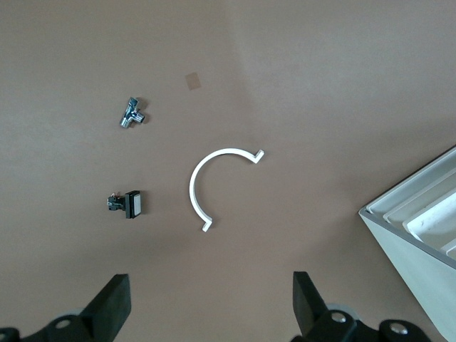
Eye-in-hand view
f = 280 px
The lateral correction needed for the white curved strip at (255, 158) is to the right.
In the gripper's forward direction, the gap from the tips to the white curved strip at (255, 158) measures 380 millimetres.
